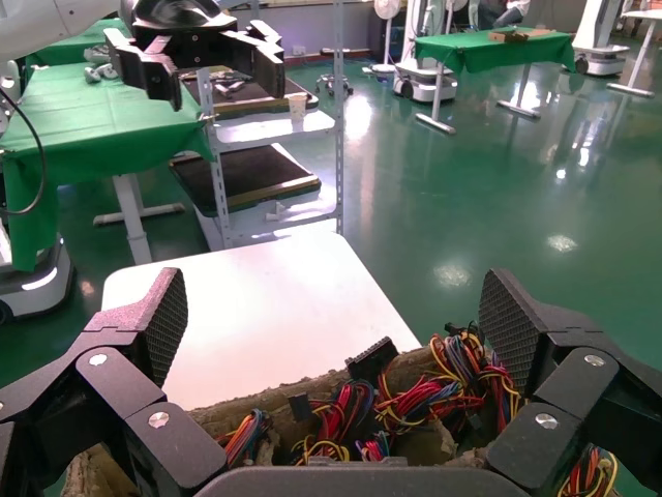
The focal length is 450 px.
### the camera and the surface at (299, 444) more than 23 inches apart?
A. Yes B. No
B.

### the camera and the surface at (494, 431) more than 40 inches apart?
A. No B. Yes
A.

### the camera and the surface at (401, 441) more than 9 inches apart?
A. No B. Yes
B.

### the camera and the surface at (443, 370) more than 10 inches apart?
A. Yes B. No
A.

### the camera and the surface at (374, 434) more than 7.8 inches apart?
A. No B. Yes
B.

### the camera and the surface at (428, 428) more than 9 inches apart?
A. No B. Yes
B.

